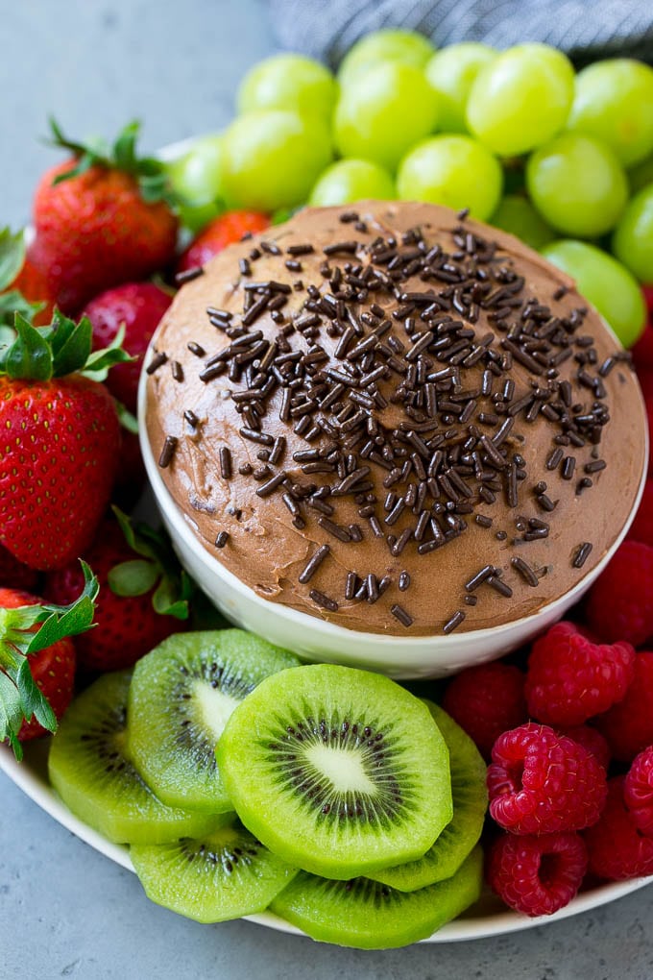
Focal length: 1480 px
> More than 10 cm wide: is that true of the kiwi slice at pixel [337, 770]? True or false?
false
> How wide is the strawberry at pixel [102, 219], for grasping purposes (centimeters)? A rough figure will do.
3 cm
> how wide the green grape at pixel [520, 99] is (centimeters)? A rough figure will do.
2 cm
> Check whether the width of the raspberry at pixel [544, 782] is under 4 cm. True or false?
true
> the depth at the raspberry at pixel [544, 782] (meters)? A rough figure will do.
0.28 m
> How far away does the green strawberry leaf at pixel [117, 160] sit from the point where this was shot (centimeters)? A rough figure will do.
35 cm
